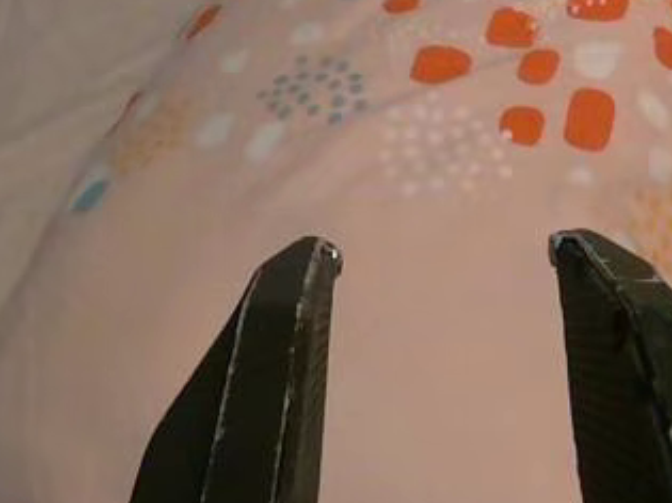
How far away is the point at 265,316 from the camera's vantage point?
0.291 feet

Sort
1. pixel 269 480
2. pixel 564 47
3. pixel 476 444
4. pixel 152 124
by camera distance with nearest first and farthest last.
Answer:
pixel 269 480
pixel 476 444
pixel 564 47
pixel 152 124

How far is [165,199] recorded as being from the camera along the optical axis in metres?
0.429

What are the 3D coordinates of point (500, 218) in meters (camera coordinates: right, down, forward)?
(0.072, -0.015, 0.380)

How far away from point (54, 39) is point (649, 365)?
30.27 inches

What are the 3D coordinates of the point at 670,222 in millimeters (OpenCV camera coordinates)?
(160, -14, 408)

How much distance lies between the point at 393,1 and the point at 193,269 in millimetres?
189

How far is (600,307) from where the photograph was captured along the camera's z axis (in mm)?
92

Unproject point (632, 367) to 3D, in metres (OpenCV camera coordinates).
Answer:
(0.028, 0.011, 0.081)

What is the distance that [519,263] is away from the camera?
1.211ft

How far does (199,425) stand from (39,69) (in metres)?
0.731

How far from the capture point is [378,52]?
0.446m

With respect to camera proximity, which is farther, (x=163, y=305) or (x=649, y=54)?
(x=649, y=54)

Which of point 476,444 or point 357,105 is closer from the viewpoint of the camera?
point 476,444

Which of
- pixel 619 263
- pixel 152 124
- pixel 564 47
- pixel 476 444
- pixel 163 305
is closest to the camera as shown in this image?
pixel 619 263

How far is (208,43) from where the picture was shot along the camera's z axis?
0.507 m

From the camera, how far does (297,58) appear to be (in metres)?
0.459

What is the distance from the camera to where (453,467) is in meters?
0.330

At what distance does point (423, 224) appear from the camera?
38.1 centimetres

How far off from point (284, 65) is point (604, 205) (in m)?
0.183

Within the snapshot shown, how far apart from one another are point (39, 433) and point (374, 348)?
15.1 centimetres

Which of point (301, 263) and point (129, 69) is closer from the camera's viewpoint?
point (301, 263)

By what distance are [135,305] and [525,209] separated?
0.586 ft
